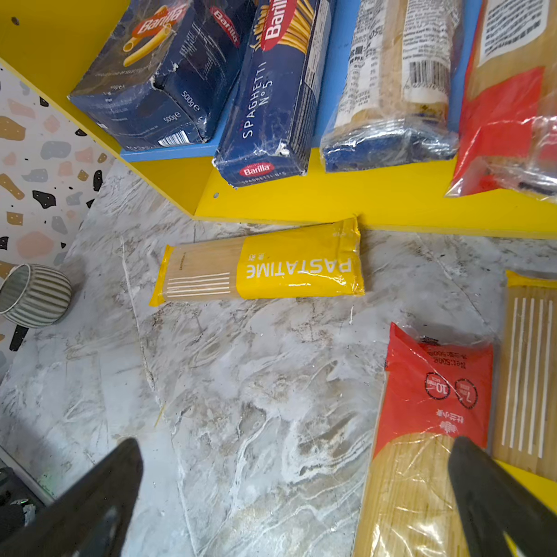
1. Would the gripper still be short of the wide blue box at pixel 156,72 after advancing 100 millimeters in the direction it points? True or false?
true
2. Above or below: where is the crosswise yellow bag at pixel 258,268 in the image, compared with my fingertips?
In the image, the crosswise yellow bag at pixel 258,268 is above the fingertips.
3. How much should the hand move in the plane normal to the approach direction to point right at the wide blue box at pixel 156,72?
Shift 109 millimeters left and 111 millimeters up.
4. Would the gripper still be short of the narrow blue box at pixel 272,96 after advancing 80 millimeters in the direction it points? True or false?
true
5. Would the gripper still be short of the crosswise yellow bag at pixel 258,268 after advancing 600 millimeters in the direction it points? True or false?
false
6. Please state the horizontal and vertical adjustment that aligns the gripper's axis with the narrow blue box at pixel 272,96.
Shift 14 millimeters left and 94 millimeters up.
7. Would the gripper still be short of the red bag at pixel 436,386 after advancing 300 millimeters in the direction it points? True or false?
false
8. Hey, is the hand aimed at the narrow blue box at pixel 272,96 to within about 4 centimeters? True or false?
false
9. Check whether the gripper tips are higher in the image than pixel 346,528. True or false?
True.
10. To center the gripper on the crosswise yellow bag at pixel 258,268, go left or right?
Left, no doubt.
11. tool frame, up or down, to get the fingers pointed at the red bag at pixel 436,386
You'd move down.
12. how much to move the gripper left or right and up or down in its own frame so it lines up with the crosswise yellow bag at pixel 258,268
You'd move 41 millimeters left and 72 millimeters down.
